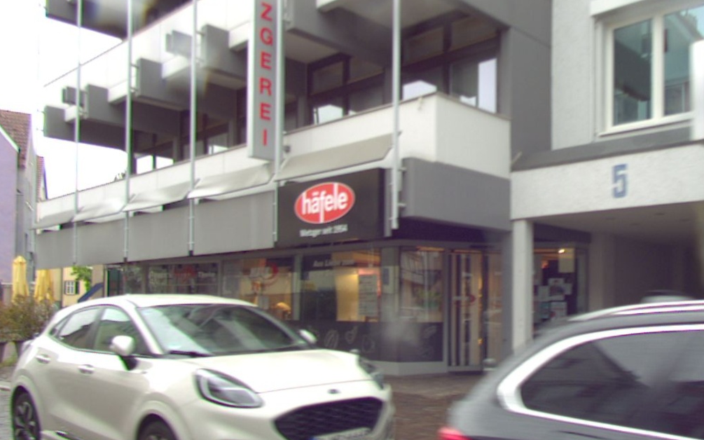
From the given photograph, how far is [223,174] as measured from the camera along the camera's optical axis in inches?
564

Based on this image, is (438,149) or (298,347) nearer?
(298,347)

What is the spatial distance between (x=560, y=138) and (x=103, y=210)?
11.0 m

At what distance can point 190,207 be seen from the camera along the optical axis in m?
14.9

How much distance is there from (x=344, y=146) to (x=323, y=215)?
1118mm

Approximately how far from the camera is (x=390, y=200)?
34.0ft

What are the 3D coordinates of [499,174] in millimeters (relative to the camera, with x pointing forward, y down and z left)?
(11700, -755, -2496)

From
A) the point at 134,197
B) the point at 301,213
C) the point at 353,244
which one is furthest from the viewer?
the point at 134,197

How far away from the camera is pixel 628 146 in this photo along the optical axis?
1017 cm

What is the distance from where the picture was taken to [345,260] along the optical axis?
1482cm

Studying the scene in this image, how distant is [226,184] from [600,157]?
6943 mm

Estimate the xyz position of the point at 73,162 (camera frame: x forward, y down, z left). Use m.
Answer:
(19.67, -1.36, 7.02)

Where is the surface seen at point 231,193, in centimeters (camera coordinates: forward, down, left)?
(1513, -50, 242)

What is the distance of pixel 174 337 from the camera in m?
5.39

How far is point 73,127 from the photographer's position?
1976 centimetres

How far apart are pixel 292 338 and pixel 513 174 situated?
6789 millimetres

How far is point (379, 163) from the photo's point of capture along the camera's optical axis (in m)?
11.6

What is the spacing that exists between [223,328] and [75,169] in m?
14.1

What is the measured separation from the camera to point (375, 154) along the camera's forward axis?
10519mm

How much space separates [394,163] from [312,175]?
2.97 m

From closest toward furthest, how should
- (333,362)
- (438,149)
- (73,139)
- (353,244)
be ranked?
1. (333,362)
2. (438,149)
3. (353,244)
4. (73,139)

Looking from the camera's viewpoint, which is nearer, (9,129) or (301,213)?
(301,213)

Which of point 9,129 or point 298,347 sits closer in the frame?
point 298,347
